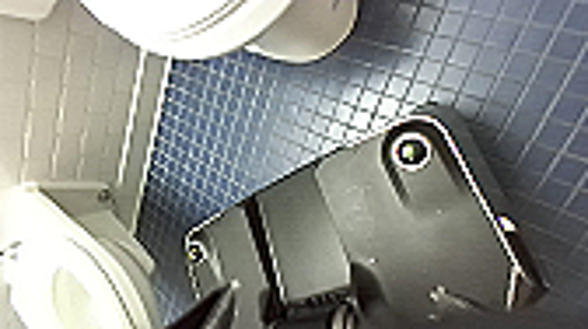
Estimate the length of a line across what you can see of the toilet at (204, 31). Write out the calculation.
Actual size ≈ 51.6 cm
Opposite edges: (117, 31), (348, 31)
Size in the image = 348 - 117 = 231 px
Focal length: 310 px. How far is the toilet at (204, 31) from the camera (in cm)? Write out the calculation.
Distance = focal length · actual size / size in the image = 310 · 51.6 / 231 = 69.2 cm
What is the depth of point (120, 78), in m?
1.038
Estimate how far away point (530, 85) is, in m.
0.605
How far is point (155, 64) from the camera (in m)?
1.121
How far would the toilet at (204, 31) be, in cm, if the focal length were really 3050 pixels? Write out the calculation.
Distance = focal length · actual size / size in the image = 3050 · 51.6 / 231 = 681.3 cm
